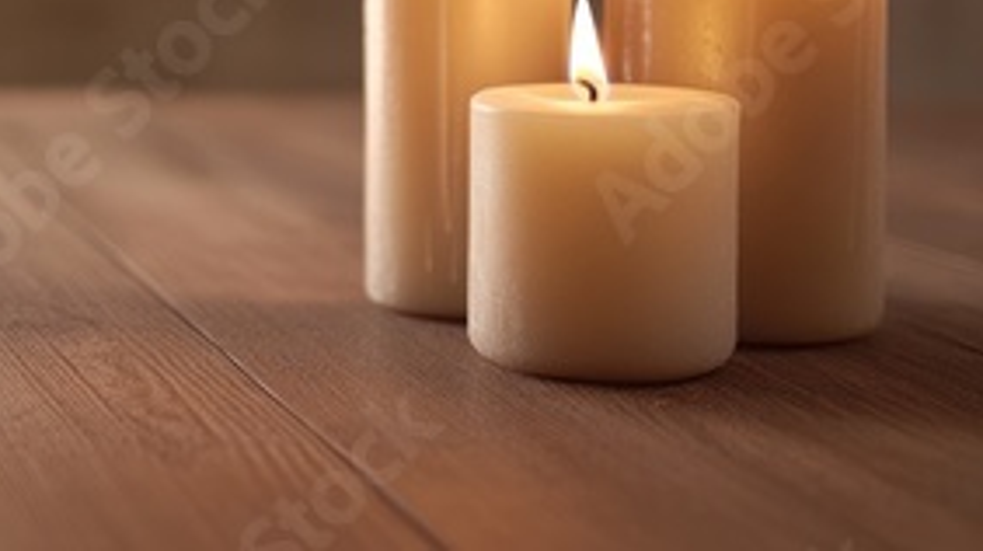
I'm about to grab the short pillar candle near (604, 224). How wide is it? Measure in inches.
2.8 in or so.

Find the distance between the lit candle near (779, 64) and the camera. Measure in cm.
98.8 cm or so.

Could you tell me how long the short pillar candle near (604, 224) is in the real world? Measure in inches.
Roughly 4.0 in at its longest.

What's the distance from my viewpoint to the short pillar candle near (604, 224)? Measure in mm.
The depth is 940 mm.

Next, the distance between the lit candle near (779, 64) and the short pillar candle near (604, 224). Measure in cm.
About 8.4 cm.

